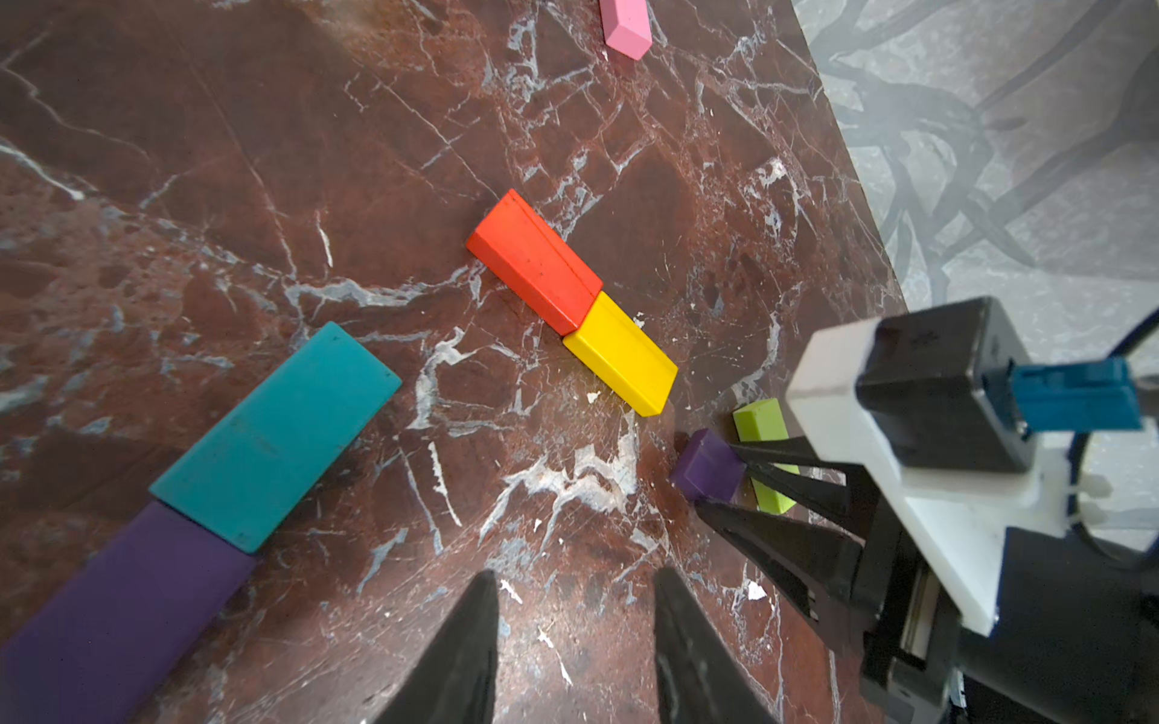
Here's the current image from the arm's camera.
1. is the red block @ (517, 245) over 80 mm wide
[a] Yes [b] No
[b] No
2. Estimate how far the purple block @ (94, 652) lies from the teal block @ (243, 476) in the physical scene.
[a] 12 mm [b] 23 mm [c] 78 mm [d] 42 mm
[d] 42 mm
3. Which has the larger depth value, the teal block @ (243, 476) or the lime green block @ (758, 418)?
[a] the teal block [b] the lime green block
[b] the lime green block
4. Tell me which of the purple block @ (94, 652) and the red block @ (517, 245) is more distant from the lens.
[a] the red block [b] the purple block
[a] the red block
